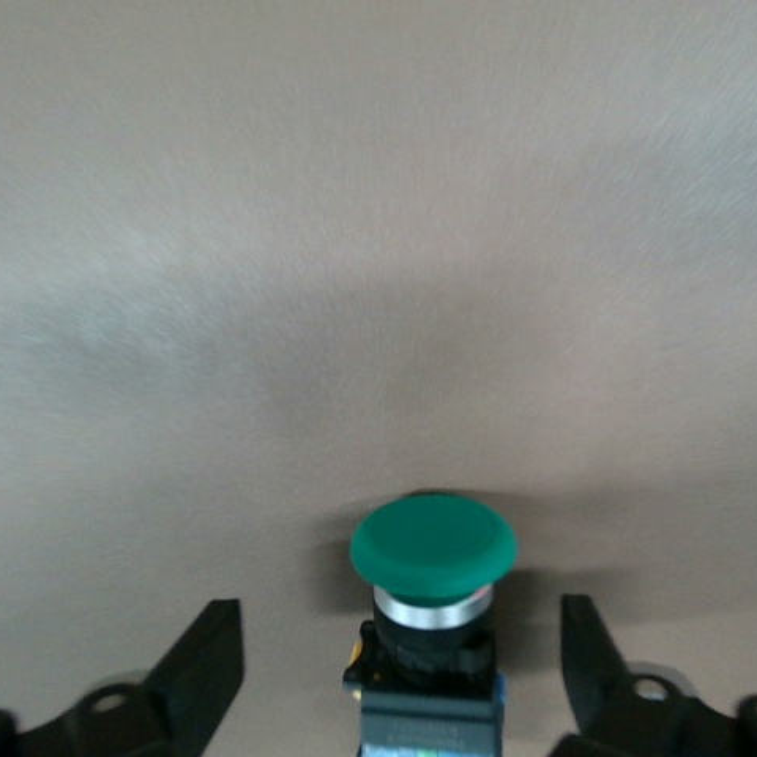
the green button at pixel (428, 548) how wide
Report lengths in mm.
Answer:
About 38 mm
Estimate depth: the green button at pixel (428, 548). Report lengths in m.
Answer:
About 0.141 m
